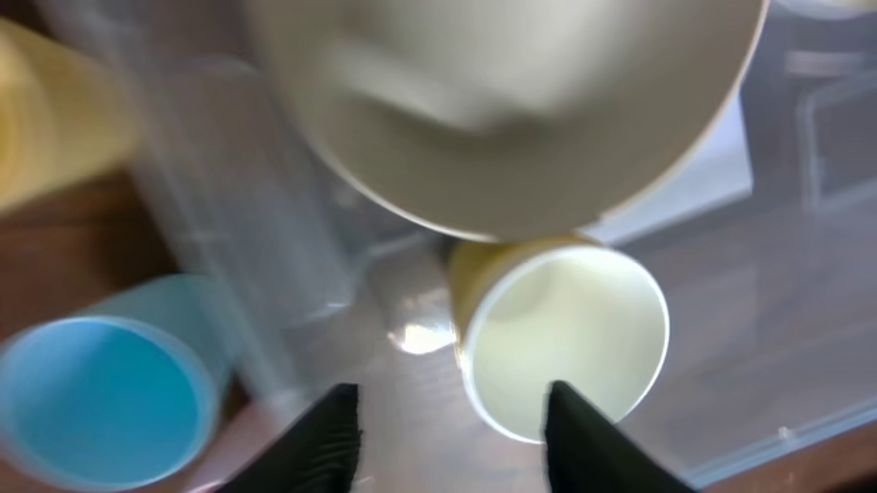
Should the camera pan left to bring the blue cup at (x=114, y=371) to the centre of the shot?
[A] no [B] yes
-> B
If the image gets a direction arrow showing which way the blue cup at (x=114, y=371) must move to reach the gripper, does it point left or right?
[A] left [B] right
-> B
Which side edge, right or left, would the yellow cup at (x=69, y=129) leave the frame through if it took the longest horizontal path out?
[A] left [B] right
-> B
